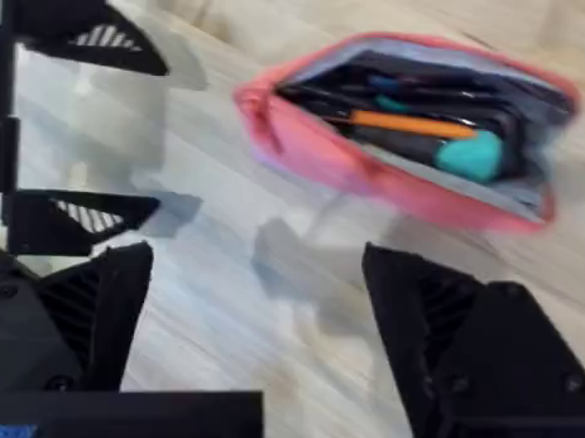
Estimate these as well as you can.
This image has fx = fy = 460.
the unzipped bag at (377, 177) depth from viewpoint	30.2cm
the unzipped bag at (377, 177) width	10.6cm
